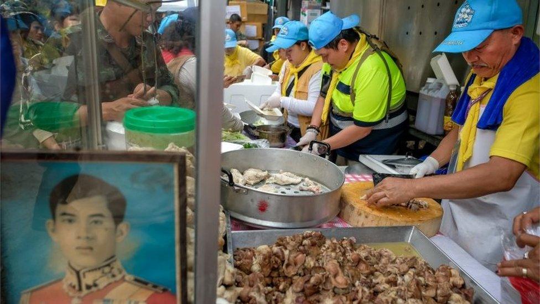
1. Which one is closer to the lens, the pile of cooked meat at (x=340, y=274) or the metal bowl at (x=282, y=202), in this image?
The pile of cooked meat
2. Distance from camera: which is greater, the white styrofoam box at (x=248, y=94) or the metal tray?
The white styrofoam box
